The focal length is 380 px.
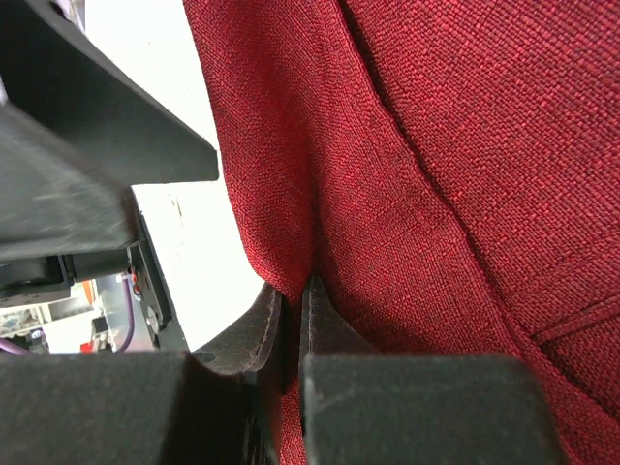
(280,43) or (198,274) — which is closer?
(280,43)

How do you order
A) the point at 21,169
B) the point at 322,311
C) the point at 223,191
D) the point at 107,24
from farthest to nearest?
the point at 107,24 > the point at 223,191 > the point at 322,311 > the point at 21,169

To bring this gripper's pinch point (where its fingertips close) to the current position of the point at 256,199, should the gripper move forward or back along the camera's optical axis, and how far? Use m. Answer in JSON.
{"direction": "back", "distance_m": 0.031}

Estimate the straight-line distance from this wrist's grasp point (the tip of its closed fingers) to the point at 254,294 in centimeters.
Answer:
6.3

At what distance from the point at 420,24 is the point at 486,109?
0.03 metres

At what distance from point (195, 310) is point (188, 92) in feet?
0.54

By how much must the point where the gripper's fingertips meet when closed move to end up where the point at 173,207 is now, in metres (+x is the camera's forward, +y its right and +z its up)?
(0.139, -0.099, 0.040)

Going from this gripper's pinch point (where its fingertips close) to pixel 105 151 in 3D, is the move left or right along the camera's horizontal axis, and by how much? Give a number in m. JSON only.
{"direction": "left", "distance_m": 0.071}

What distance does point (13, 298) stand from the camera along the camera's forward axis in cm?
32.2

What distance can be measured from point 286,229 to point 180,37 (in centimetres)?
15.6

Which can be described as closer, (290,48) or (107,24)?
(290,48)

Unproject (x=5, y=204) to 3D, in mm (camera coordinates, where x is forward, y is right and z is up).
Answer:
(80, -65, 6)

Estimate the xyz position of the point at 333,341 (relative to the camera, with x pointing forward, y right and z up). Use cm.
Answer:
(8.3, 0.5, -2.3)

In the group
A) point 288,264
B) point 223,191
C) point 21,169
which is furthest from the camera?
point 223,191

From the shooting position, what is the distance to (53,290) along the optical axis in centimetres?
34.5

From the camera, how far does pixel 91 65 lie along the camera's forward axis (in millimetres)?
130

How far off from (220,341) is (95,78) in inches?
4.20

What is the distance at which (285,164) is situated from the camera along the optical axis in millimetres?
121

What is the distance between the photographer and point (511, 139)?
8.5cm

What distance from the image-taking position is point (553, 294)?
8.4 cm

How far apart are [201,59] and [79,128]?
0.197 ft

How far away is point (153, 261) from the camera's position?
380 mm

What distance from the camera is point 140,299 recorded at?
425 millimetres

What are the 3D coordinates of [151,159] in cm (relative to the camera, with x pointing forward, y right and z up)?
(14.1, -6.0, 2.8)

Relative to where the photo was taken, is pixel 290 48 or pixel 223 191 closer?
pixel 290 48

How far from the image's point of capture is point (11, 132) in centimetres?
7.6

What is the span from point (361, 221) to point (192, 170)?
0.07 m
